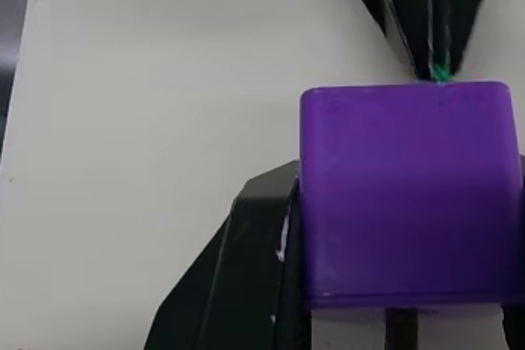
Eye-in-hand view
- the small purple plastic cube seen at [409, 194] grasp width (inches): 1.1
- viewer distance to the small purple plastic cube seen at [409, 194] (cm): 7.6
